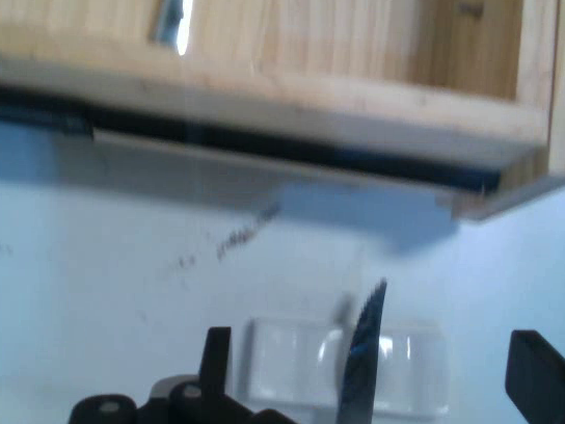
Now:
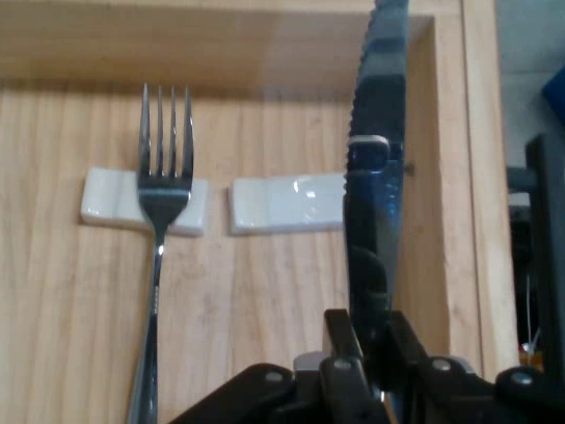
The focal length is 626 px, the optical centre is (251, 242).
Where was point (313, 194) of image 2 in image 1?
out of view
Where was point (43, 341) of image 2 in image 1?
out of view
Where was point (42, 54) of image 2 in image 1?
out of view
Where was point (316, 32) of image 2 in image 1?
out of view
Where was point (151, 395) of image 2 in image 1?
out of view
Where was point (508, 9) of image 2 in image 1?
out of view
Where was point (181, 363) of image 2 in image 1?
out of view
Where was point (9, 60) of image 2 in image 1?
out of view
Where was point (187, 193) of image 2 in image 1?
out of view
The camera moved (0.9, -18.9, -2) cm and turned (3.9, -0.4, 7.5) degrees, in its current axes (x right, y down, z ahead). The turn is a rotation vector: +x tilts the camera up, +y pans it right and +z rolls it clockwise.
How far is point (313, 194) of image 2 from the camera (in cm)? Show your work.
Match in image 1: out of view, so can't triangulate
Depth by eye ~ 37.8 cm
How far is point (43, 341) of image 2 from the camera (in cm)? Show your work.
Match in image 1: out of view, so can't triangulate
Depth by eye ~ 36.8 cm
